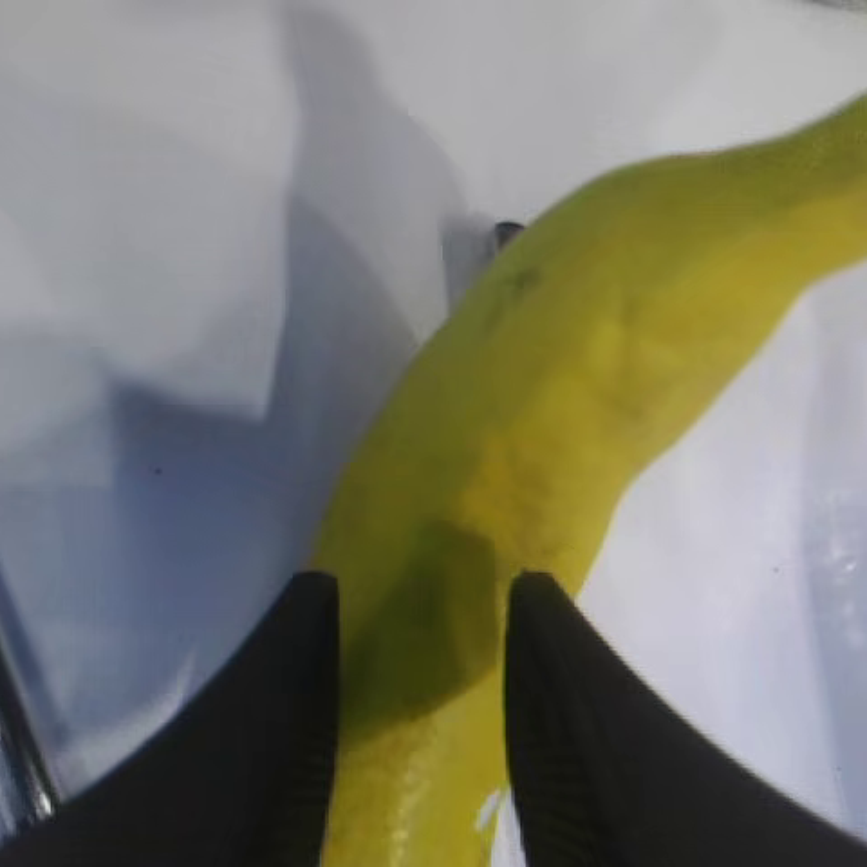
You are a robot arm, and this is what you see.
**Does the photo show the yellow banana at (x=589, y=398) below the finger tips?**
No

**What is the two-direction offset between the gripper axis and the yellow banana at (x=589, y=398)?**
Right by 0.8 inches and up by 1.3 inches

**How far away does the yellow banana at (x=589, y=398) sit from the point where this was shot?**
4.5 inches

